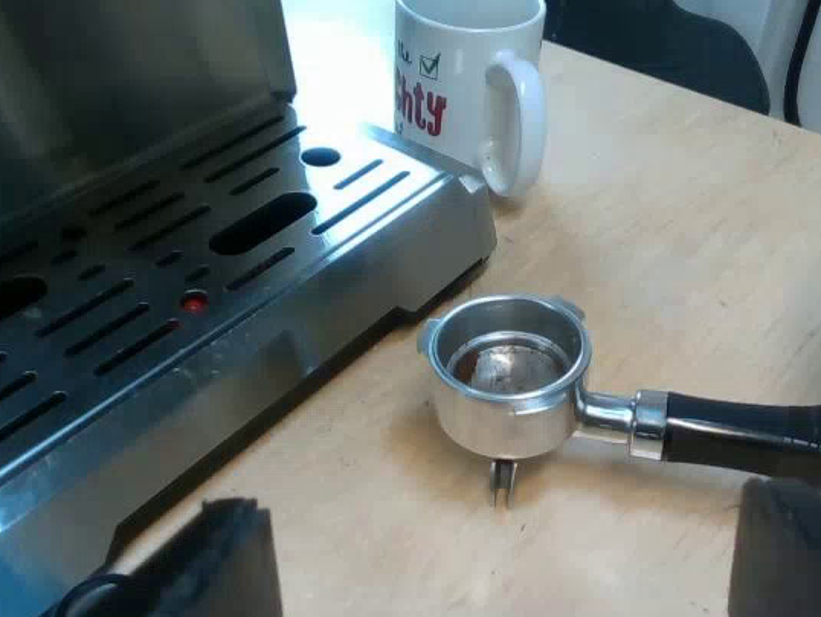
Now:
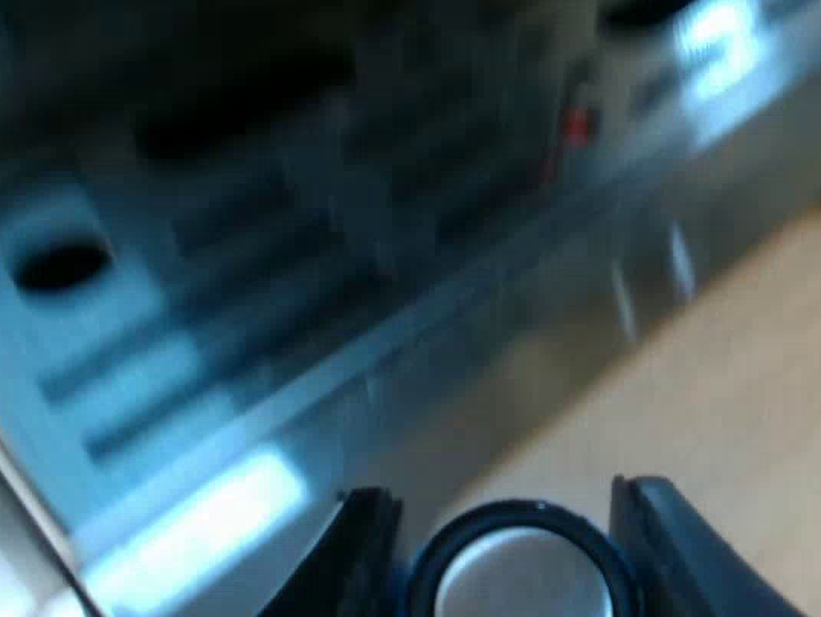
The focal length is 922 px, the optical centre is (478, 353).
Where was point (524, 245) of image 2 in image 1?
[155, 368]
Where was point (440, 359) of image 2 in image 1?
[99, 442]
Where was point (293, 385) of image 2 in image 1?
[1, 468]
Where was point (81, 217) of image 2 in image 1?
out of view
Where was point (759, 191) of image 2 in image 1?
[324, 320]
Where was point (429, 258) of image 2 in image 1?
[92, 384]
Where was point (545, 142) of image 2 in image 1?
[172, 306]
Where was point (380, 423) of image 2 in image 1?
[60, 483]
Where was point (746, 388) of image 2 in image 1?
[345, 445]
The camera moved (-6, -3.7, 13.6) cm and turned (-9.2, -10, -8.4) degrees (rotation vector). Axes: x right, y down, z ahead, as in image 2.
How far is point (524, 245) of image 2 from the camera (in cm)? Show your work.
Same point in image 1: (155, 368)
Lens distortion: small
With the camera's turn undone = (155, 368) rotated by (9.2, 10, 8.4) degrees = (335, 187)
Disparity in x = 335 − 524 = -189 px
Pixels from centre = 335 − 478 = -143 px
Depth = (focal length × move right − pixels from centre × move ahead) / disparity = (922 × (-6) − (-143) × 13.6) / (-189) = (-5532 − (-1944.8)) / (-189) = -3587.2 / (-189) = 19.0 cm
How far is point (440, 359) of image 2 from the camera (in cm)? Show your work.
Same point in image 1: (99, 442)
Lens distortion: small
With the camera's turn undone = (99, 442) rotated by (9.2, 10, 8.4) degrees = (278, 251)
Disparity in x = 278 − 440 = -162 px
Pixels from centre = 278 − 478 = -200 px
Depth = (focal length × move right − pixels from centre × move ahead) / disparity = (922 × (-6) − (-200) × 13.6) / (-162) = (-5532 − (-2720)) / (-162) = -2812 / (-162) = 17.4 cm
